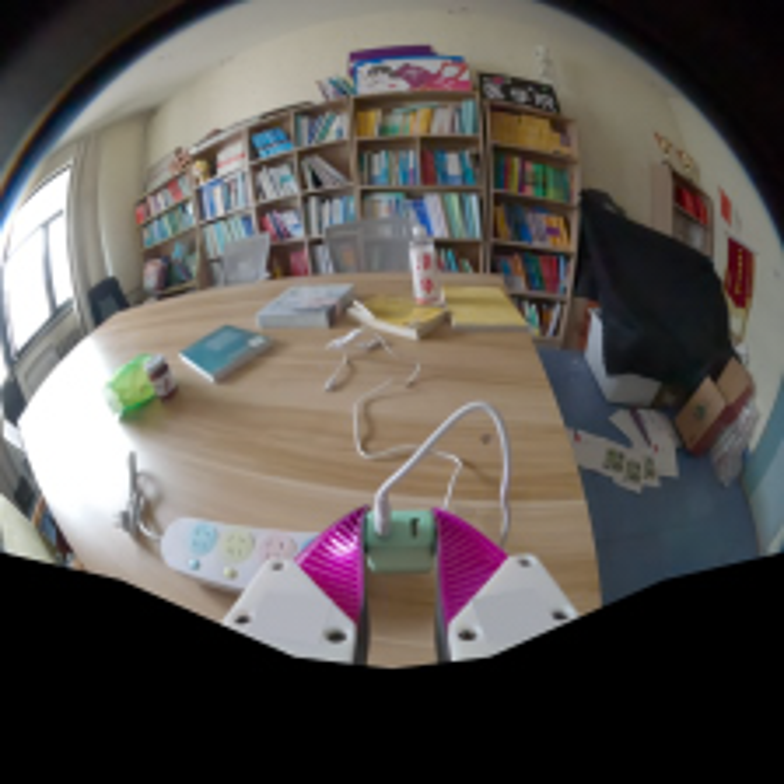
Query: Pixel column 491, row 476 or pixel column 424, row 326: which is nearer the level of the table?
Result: It's pixel column 491, row 476.
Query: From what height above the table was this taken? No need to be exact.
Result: The camera is at 311 millimetres.
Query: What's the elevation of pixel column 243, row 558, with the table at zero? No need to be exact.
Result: It's 36 millimetres up.
